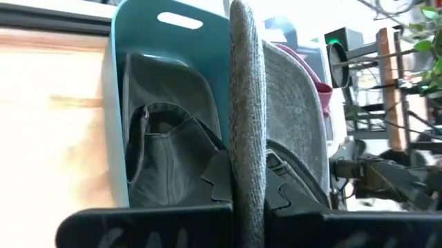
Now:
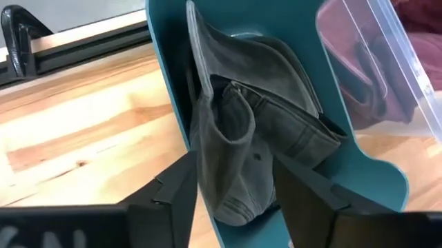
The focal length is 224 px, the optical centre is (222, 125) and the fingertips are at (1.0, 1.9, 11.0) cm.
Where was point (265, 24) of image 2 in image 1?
[191, 56]
